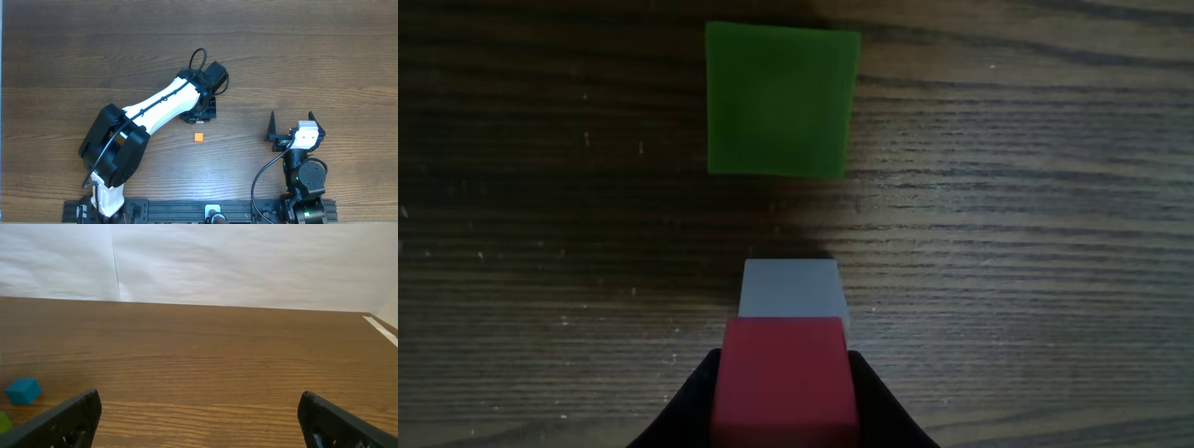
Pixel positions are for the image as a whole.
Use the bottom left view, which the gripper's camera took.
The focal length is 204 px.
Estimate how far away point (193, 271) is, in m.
0.586
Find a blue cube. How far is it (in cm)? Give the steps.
Location: (23, 390)
Edge pixels: (14, 381), (33, 401)
Apparent size = √((33 - 14)² + (401 - 381)²) = 28 px
Actual size ≈ 4.0 cm
Distance from the camera = focal length · actual size / apparent size = 204 · 4.0 / 28 = 29.1 cm
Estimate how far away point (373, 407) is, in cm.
33.0
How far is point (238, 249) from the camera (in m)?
0.555
